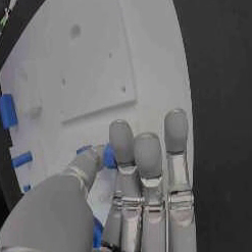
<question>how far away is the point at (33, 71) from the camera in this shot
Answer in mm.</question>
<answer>181 millimeters</answer>
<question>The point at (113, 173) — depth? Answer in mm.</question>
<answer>159 millimeters</answer>
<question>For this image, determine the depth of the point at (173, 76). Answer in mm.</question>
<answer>124 millimeters</answer>
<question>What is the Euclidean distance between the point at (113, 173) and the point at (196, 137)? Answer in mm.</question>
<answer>95 millimeters</answer>
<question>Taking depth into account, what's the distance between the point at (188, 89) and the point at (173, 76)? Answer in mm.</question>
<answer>15 millimeters</answer>
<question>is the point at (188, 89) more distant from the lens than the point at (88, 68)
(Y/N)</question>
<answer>N</answer>
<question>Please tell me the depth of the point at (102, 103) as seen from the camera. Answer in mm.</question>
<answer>144 millimeters</answer>
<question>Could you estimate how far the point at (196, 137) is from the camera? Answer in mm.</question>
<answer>125 millimeters</answer>
